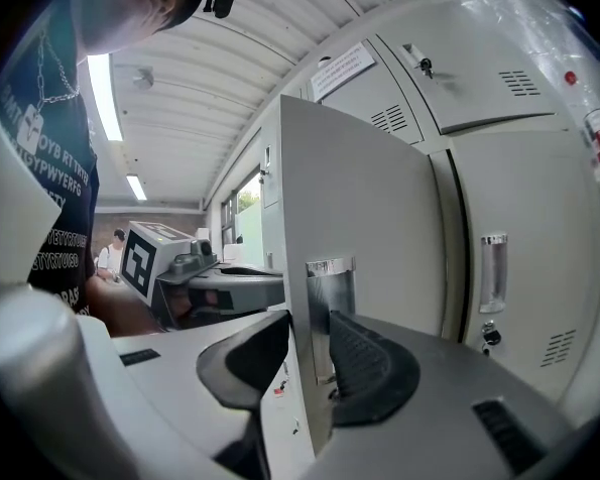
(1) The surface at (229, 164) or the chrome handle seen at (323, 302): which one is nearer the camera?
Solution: the chrome handle seen at (323, 302)
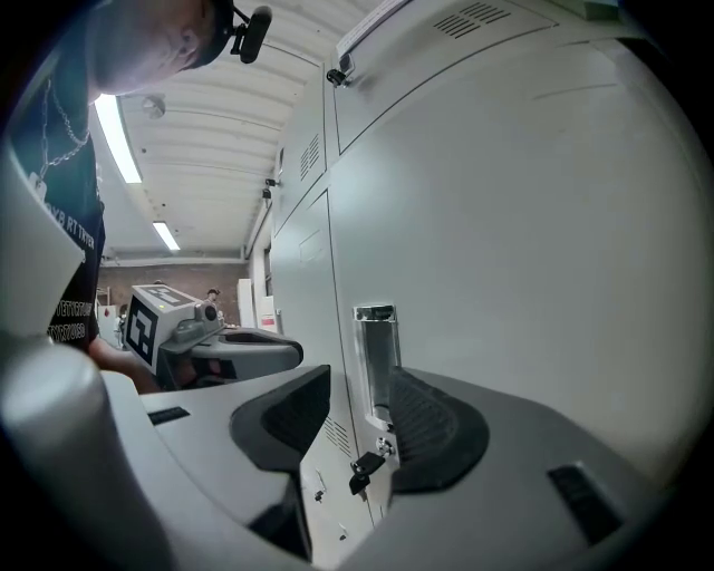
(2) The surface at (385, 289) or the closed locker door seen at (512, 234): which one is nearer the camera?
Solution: the closed locker door seen at (512, 234)
